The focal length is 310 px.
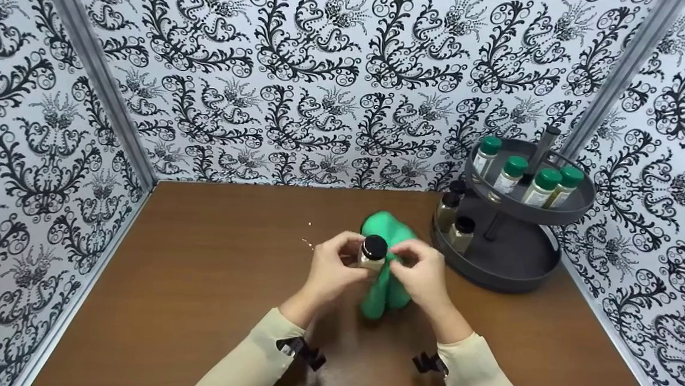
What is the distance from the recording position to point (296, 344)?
48.0 centimetres

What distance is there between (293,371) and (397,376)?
0.193 meters

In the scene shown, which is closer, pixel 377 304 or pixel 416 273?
pixel 416 273

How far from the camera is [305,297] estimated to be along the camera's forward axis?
496 millimetres

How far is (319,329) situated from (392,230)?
0.810 feet

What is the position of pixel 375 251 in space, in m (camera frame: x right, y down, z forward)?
(0.056, 0.099, 0.519)

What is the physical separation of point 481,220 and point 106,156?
3.177 ft

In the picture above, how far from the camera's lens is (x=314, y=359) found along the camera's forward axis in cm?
49.1

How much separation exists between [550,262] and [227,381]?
0.727 meters

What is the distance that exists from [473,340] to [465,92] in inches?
21.21

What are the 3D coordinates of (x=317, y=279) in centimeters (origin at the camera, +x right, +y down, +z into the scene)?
(-4.2, 14.2, 50.7)

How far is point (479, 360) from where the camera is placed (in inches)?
18.07

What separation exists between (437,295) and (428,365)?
122 mm

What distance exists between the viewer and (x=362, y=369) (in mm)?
579

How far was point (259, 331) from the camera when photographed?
479mm

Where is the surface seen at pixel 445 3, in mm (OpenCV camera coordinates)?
(199, -365, 597)

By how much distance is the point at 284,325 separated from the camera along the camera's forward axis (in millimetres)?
478

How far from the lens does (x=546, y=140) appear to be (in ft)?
2.020

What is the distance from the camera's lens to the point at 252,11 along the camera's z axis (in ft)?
2.001
